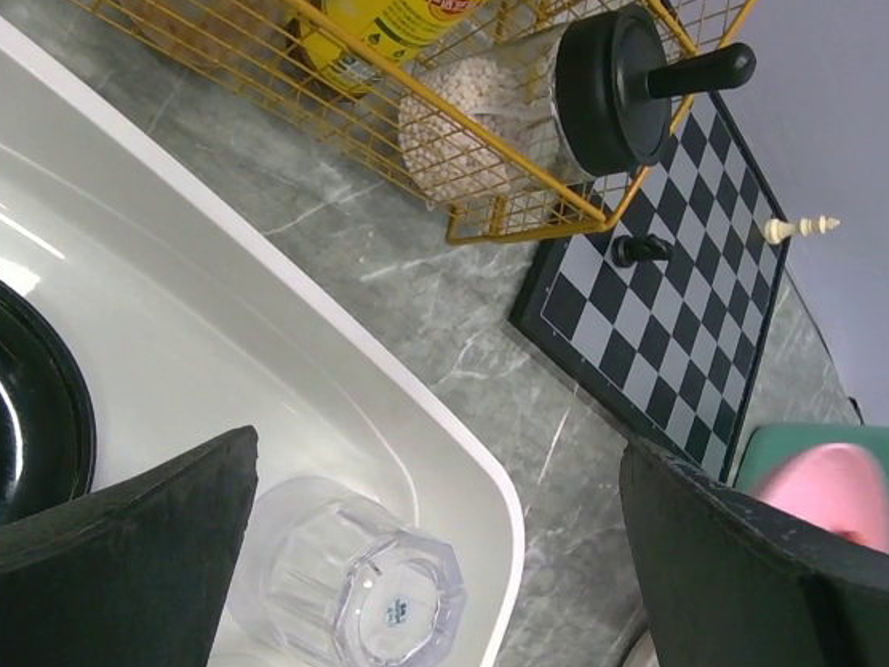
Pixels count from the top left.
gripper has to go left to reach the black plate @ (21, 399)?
yep

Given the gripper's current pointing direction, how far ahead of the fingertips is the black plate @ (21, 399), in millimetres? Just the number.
51

